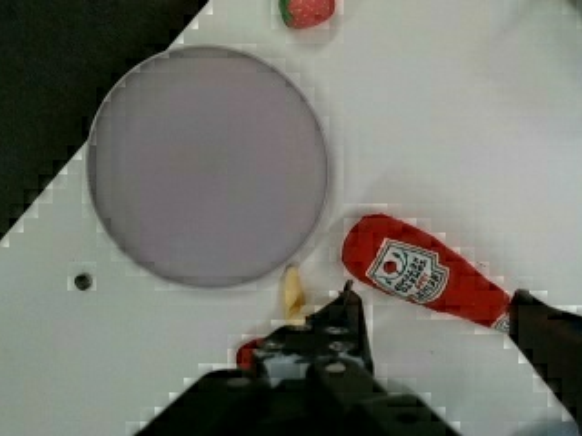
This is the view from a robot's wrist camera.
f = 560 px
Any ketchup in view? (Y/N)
Y
